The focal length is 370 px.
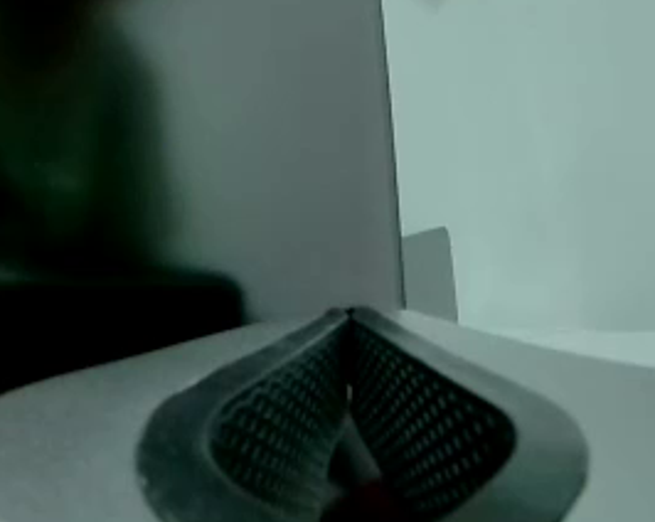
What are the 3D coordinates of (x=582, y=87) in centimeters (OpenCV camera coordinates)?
(53.5, -32.1, 61.5)

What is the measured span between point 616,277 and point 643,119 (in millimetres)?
325

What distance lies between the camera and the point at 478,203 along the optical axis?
2.818 feet

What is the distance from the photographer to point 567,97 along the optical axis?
644mm

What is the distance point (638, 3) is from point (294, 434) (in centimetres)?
88.0

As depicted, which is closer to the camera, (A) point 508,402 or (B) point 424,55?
(A) point 508,402

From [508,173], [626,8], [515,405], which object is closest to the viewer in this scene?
[515,405]

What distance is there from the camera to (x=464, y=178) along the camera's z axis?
835mm

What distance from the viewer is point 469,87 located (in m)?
0.786

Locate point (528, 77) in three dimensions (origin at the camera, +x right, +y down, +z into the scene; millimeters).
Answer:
(452, -377, 685)

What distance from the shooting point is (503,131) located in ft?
2.512

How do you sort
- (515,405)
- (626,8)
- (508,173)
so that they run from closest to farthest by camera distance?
(515,405)
(626,8)
(508,173)

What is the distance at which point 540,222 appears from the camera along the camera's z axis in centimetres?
76.7

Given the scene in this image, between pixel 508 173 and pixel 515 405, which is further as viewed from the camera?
pixel 508 173

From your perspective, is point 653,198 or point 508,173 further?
point 508,173

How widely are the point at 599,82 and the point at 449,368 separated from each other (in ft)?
2.658

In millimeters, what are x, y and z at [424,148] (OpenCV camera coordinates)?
(205, -226, 738)

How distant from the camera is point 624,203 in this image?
2.071 ft

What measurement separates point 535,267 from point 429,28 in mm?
613

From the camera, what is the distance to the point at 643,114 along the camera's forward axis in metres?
0.547

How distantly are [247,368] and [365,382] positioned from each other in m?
0.039

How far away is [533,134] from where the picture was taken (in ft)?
2.365

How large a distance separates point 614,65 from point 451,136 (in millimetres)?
387
